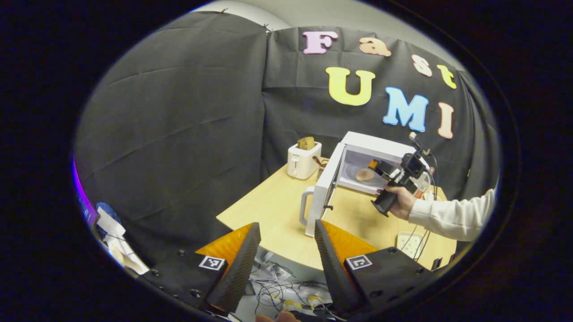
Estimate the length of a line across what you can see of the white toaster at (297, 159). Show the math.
Physical span ≈ 14.5 cm
Endpoints: (288, 159), (314, 161)
Apparent span = √((314 - 288)² + (161 - 159)²) = 26 px
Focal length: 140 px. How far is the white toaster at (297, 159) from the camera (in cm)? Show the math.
Depth = focal length · physical span / apparent span = 140 · 14.5 / 26 = 78.1 cm
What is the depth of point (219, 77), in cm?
65.1
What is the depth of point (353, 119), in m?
0.915
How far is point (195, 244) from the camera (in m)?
0.763
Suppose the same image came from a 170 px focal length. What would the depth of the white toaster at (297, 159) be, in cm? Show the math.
Depth = focal length · physical span / apparent span = 170 · 14.5 / 26 = 94.8 cm
